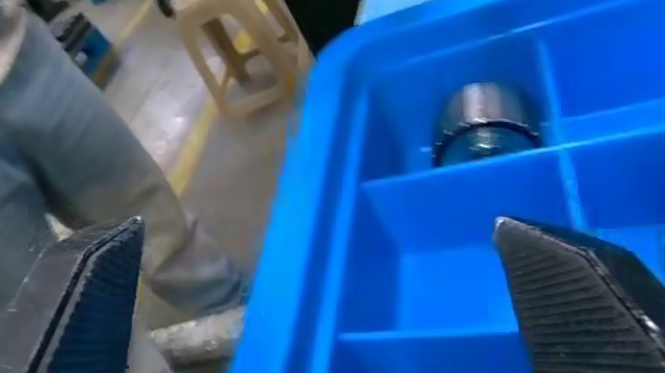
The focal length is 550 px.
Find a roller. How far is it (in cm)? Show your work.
Position in the image: (487, 121)
Edges: (440, 128), (525, 112)
Span in the image = sqrt((525 - 440)^2 + (128 - 112)^2) = 86 px
Actual span ≈ 2.4 cm
Distance from the camera = focal length * actual span / span in the image = 550 * 2.4 / 86 = 15.3 cm
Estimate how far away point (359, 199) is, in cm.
15.5
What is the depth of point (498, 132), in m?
0.16
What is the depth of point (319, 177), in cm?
15.1
